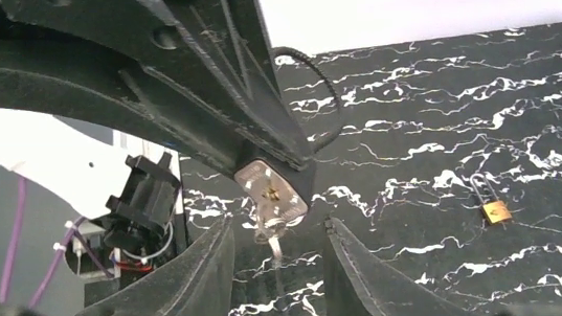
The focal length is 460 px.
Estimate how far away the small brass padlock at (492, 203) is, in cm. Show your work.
True span: about 7.3 cm
Edges: (477, 174), (501, 221)
Span in the image = sqrt((501 - 477)^2 + (221 - 174)^2) = 53 px
Distance from the camera = focal length * true span / span in the image = 460 * 7.3 / 53 = 63.4 cm
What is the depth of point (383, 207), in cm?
59.7
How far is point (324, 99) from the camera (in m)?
0.685
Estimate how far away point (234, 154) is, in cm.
18.6
